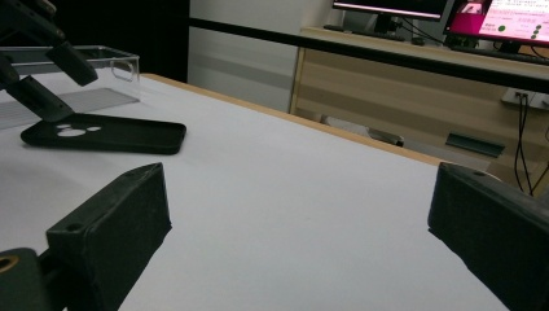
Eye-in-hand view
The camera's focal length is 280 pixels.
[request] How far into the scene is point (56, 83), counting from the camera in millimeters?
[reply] 355 millimeters.
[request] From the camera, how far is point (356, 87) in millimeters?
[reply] 1411 millimeters.
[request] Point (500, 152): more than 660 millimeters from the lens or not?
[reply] Yes.
